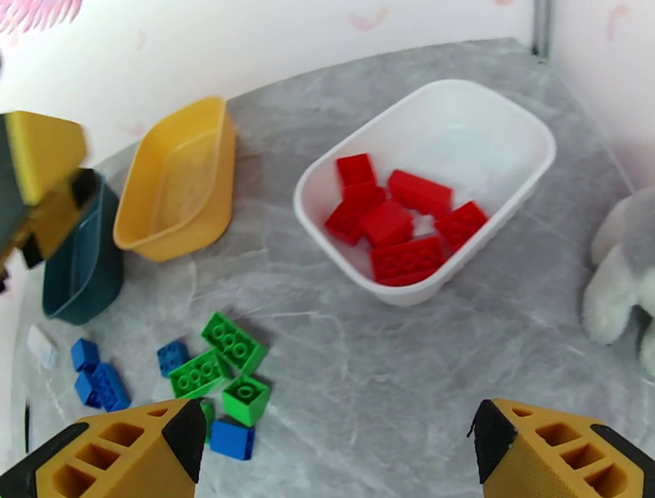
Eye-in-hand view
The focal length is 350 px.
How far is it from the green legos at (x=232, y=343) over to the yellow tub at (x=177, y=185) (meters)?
0.28

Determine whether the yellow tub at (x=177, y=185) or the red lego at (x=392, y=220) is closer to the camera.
red lego

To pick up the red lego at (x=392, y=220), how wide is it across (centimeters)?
5

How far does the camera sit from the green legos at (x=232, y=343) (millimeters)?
305

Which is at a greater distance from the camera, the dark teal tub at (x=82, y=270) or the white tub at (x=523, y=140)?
dark teal tub

